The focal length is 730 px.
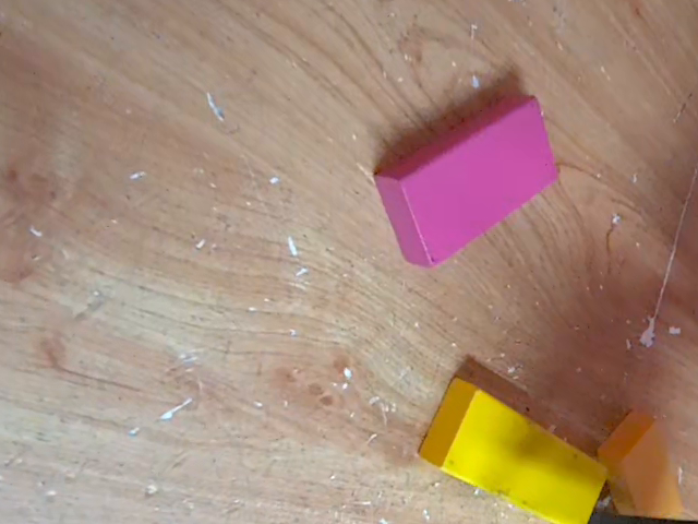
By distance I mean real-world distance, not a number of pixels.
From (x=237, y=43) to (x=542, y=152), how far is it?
0.101 m

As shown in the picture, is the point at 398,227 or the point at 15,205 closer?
the point at 15,205

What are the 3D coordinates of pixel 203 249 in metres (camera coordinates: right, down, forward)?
(-0.036, -0.002, 0.210)

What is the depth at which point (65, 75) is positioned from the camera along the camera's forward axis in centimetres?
19.1

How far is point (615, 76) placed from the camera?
0.928 ft

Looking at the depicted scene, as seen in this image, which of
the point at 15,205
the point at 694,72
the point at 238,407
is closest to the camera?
the point at 15,205

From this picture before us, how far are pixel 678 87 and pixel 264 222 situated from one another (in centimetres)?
19.3

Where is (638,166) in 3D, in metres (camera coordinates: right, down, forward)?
(0.121, -0.038, 0.296)

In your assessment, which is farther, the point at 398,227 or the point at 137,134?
the point at 398,227

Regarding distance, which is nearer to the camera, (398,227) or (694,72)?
(398,227)

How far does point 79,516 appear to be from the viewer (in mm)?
201

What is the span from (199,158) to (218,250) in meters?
0.022

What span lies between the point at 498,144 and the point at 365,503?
0.120 metres

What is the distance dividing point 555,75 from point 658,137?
66mm

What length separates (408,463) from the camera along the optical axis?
0.252 m

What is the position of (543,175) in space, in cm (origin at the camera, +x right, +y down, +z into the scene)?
(6.8, -2.8, 25.0)

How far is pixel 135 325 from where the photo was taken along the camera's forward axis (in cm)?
20.3

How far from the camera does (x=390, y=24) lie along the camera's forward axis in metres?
0.231

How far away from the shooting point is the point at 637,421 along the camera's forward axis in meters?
0.307

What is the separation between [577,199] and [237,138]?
135mm

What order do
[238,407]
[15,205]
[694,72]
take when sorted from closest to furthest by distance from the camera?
[15,205] → [238,407] → [694,72]

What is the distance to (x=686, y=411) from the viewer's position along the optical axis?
0.338 metres

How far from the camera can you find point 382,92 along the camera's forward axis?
0.761 ft
